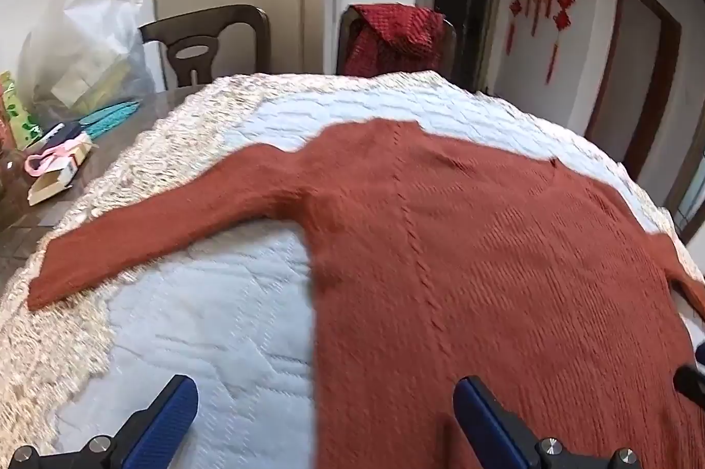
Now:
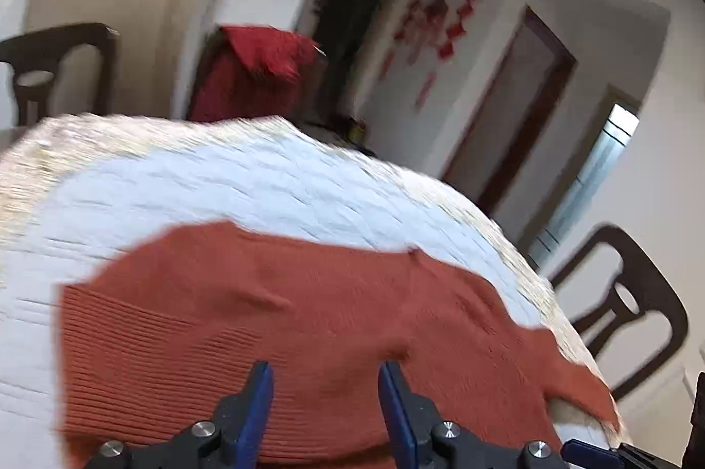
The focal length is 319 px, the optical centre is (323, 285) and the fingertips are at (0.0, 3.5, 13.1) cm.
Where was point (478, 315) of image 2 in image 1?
[608, 208]
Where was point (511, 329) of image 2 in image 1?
[636, 225]
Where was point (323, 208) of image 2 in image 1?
[479, 128]
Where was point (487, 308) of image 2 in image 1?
[616, 208]
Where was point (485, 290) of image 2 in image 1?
[613, 195]
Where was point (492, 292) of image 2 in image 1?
[619, 197]
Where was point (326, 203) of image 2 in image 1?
[480, 126]
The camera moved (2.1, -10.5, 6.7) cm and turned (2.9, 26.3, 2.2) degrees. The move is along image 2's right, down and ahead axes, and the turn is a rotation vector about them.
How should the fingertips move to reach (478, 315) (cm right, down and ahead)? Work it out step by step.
In image 1: (608, 208)
Lens distortion: too large to triangulate
Depth ~ 27.6 cm
Right of the camera ~ 14.7 cm
Down from the camera ~ 2.8 cm
Offset = (right, down, depth) - fingertips = (14.7, 2.8, 27.6) - (0.0, 3.5, 13.1) = (14.7, -0.7, 14.5) cm
Is that point where the fingertips would close? no
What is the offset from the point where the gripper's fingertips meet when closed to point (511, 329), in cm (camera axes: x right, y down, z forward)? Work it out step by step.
In image 1: (636, 225)
Lens distortion: too large to triangulate
Depth ~ 27.7 cm
Right of the camera ~ 18.9 cm
Down from the camera ~ 4.4 cm
Offset = (right, down, depth) - fingertips = (18.9, 4.4, 27.7) - (0.0, 3.5, 13.1) = (18.9, 0.9, 14.6) cm
Is that point where the fingertips would close? no
